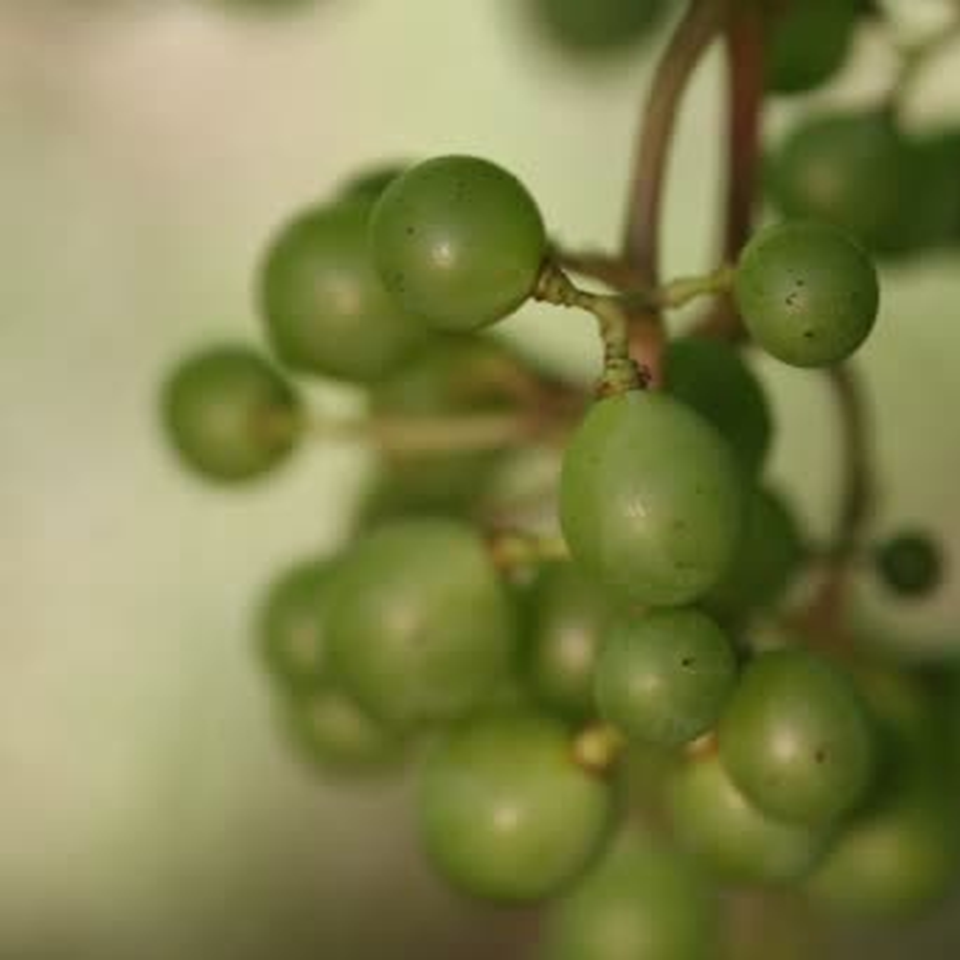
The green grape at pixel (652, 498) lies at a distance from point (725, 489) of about 0.5 centimetres.
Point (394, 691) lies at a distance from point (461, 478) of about 4.1 centimetres.
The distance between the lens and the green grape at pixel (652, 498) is 22.6 centimetres.
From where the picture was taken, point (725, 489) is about 23.0 centimetres away.
